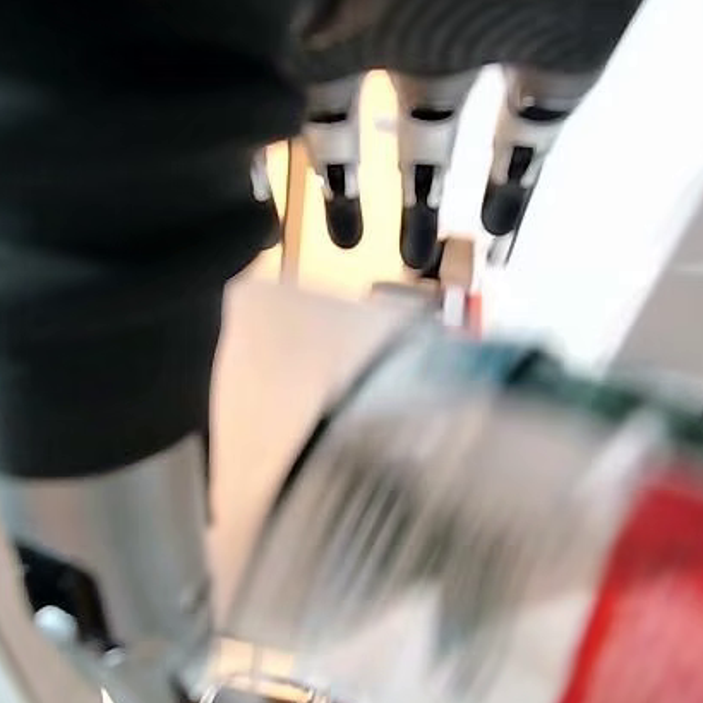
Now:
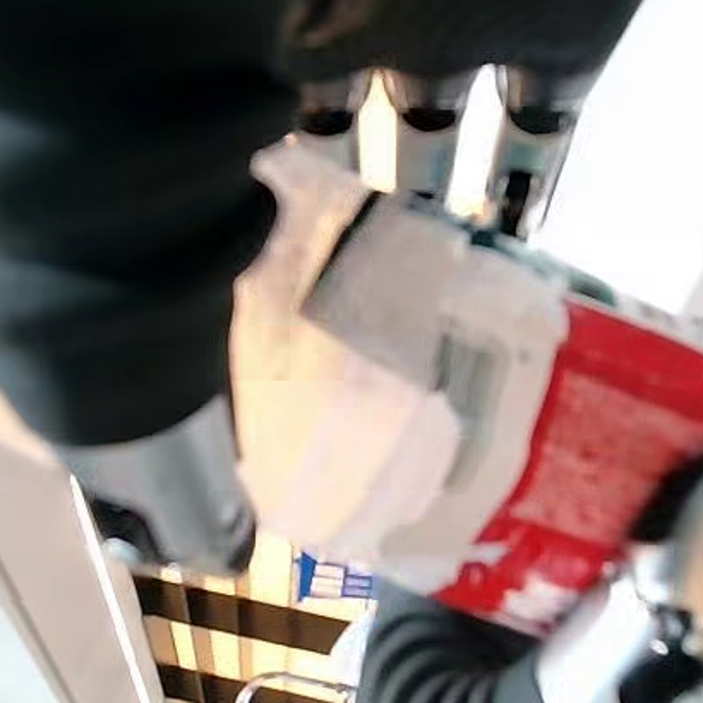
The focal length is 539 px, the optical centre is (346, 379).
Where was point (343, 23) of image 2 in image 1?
on the gripper
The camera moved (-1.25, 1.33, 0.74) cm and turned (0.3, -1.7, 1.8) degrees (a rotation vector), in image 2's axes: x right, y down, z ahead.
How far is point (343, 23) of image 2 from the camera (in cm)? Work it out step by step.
In image 1: it moves with the camera, so can't triangulate
Depth ~ 5.9 cm
